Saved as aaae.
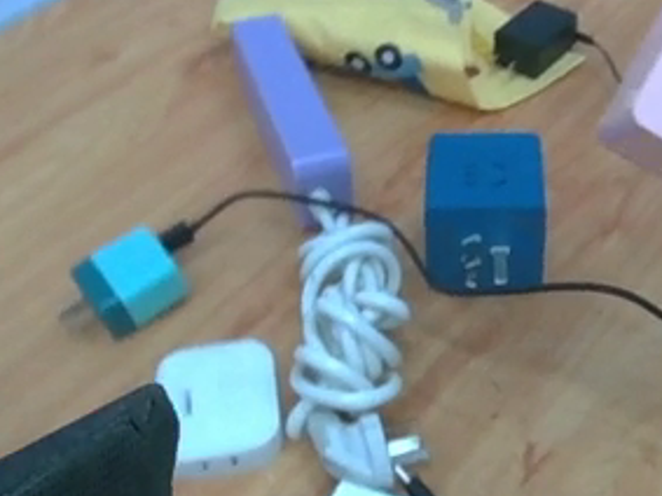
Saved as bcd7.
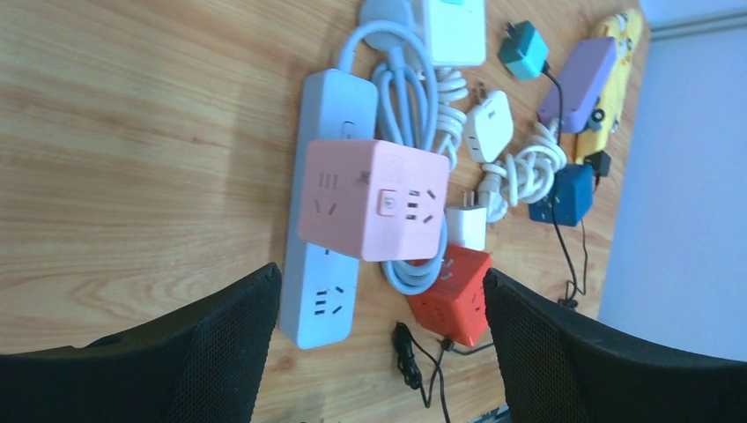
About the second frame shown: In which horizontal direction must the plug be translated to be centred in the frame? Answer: left
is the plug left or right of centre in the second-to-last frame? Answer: left
